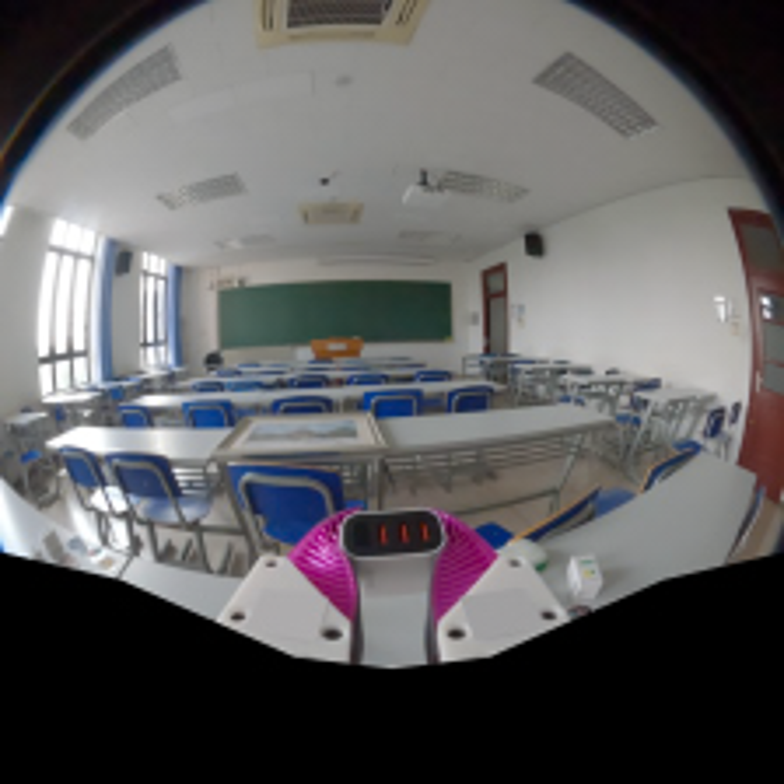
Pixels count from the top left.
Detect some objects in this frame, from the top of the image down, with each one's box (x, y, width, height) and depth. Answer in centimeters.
- black wall speaker: [525, 231, 17, 25]; 449.3 cm
- brown door: [483, 262, 25, 92]; 626.3 cm
- green chalkboard: [220, 280, 232, 70]; 686.0 cm
- wooden podium: [312, 336, 52, 24]; 566.7 cm
- blue chair: [444, 385, 50, 28]; 202.7 cm
- blue chair: [360, 388, 64, 32]; 191.2 cm
- blue chair: [270, 396, 62, 17]; 169.3 cm
- blue chair: [182, 399, 56, 28]; 173.9 cm
- blue chair: [105, 452, 109, 118]; 84.5 cm
- blue chair: [228, 462, 136, 88]; 85.3 cm
- blue chair: [476, 486, 122, 64]; 57.1 cm
- white small box: [567, 553, 35, 49]; 32.5 cm

